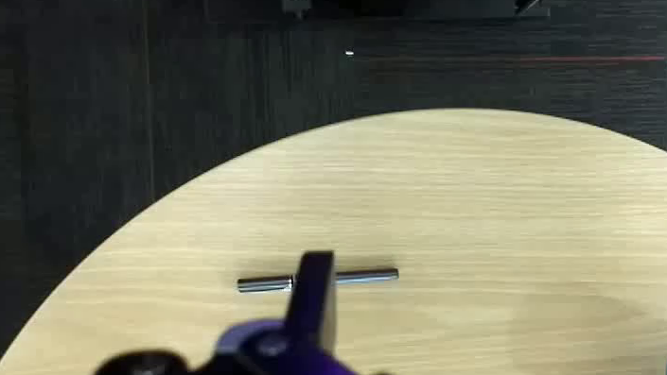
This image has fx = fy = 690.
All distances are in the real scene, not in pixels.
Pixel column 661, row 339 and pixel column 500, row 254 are 16.9 cm apart.
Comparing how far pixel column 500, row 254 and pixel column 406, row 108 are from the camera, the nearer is pixel column 500, row 254.
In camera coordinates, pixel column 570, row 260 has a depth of 59.2 cm.
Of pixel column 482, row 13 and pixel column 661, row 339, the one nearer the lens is pixel column 661, row 339.
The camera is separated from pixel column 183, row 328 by 59.2 cm.
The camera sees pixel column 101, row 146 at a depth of 129.5 cm.
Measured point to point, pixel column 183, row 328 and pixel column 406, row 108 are 78.3 cm apart.
